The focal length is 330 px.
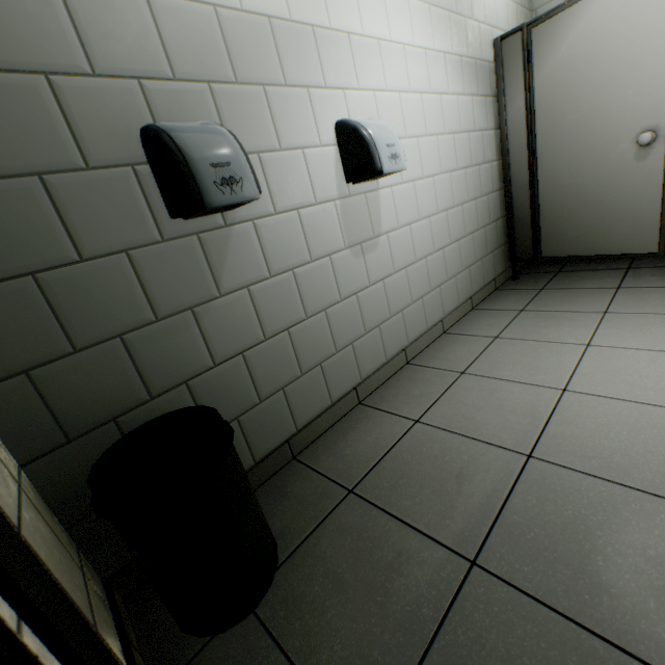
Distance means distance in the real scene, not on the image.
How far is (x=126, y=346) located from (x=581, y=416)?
179 centimetres

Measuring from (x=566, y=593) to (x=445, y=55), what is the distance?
9.70 feet

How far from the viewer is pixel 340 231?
1744 millimetres

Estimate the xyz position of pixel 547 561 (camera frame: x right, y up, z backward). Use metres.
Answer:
(0.60, -0.64, -0.94)

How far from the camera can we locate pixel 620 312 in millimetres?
2137

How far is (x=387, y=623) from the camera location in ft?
2.94

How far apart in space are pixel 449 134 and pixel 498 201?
0.97m

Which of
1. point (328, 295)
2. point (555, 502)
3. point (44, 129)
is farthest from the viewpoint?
point (328, 295)

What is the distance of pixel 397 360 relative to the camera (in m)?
2.14

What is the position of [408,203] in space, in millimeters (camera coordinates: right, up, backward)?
(490, 830, -2133)

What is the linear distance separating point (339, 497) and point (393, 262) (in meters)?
1.37

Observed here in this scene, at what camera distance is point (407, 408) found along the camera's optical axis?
1759 mm

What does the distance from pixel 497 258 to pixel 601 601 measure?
2.84 meters

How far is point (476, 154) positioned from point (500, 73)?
2.17 ft

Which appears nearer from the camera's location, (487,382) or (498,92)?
(487,382)

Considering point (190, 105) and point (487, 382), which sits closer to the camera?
point (190, 105)

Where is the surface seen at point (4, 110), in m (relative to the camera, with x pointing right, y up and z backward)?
(-0.87, 0.59, -0.88)

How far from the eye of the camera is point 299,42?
1489 mm

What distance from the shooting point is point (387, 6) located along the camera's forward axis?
1858 millimetres

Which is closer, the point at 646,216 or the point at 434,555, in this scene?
the point at 434,555

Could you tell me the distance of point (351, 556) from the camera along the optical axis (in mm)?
1093

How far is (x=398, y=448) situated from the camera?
1.50m

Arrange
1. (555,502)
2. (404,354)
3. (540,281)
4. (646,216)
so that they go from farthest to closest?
(540,281)
(646,216)
(404,354)
(555,502)
